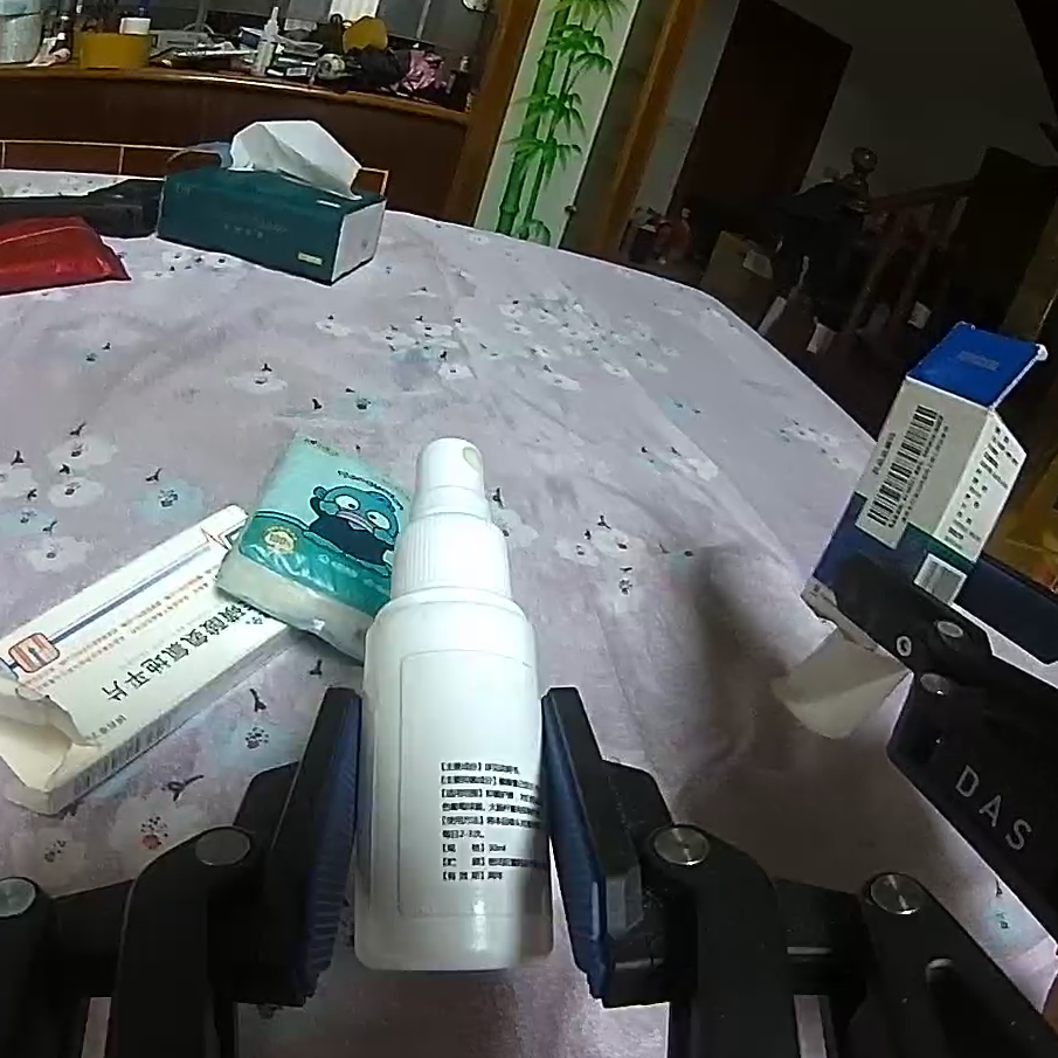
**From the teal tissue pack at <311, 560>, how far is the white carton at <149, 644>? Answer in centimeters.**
Around 5.0 centimeters.

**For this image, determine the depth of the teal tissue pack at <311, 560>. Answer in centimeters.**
Around 19.2 centimeters.

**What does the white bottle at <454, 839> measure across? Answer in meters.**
Around 0.027 meters.

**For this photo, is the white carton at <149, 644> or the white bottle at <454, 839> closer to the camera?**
The white bottle.

